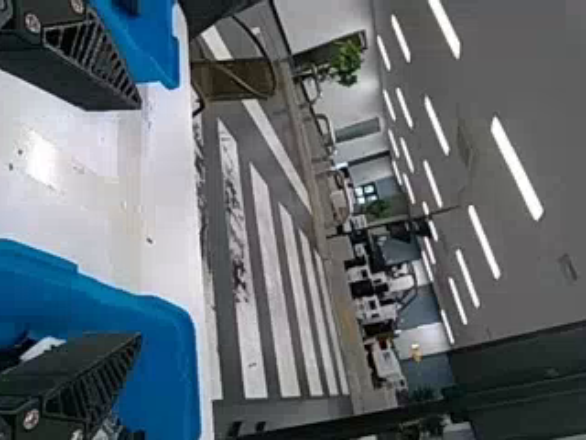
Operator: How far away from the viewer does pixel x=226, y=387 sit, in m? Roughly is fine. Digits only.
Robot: 2.3
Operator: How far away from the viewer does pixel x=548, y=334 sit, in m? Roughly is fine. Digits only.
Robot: 1.5
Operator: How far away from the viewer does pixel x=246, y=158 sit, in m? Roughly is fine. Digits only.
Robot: 4.0
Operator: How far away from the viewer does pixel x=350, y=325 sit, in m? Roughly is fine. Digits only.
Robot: 7.3
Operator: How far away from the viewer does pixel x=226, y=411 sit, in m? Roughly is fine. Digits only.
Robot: 2.2
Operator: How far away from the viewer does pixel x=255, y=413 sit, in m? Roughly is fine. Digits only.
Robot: 2.5
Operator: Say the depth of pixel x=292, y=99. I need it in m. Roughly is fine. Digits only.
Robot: 7.5
